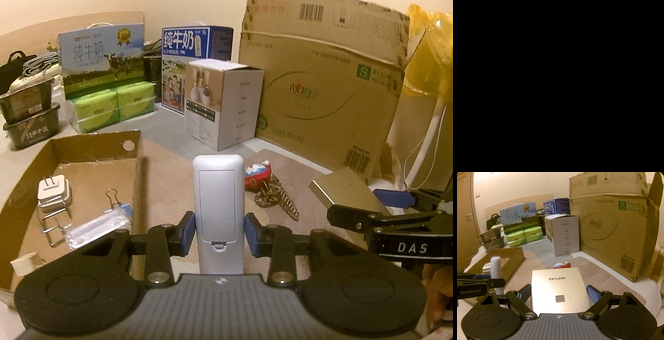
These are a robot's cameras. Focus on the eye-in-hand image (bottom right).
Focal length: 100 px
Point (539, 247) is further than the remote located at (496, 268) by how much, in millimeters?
419mm
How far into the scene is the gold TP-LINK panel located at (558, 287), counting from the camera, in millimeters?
133mm
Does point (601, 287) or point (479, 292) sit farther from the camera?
Point (601, 287)
